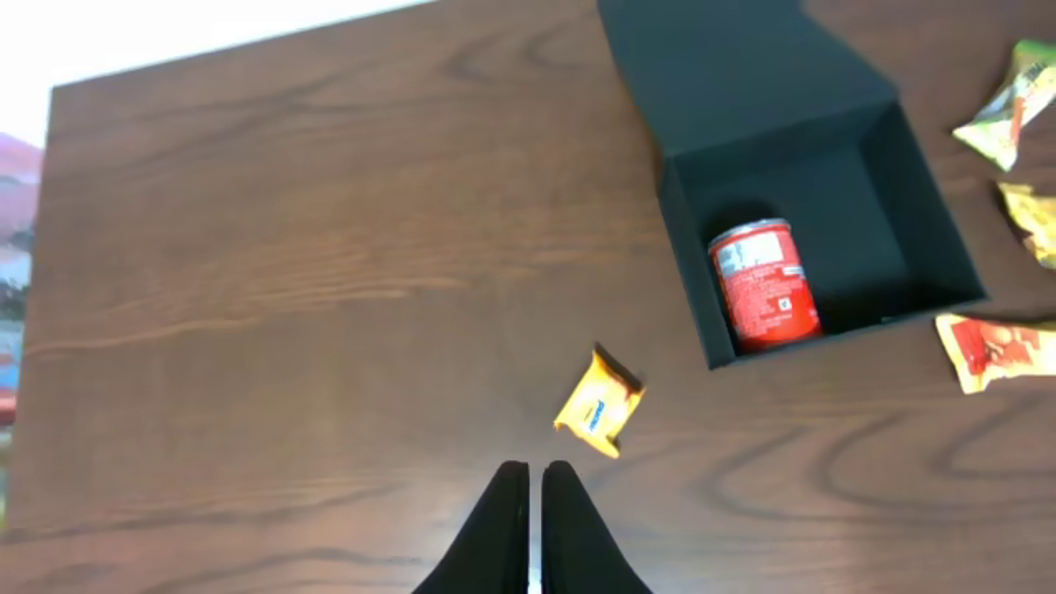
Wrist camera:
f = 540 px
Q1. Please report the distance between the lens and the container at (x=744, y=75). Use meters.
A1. Around 0.485 m

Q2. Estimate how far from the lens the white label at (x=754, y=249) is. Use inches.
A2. Around 17.2 in

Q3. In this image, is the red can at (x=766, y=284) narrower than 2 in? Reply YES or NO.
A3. NO

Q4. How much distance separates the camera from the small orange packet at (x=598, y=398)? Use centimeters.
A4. Around 47.1 cm

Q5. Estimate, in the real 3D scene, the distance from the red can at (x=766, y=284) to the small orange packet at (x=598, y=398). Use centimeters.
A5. Around 16.9 cm

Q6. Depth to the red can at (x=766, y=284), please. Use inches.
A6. Around 16.9 in

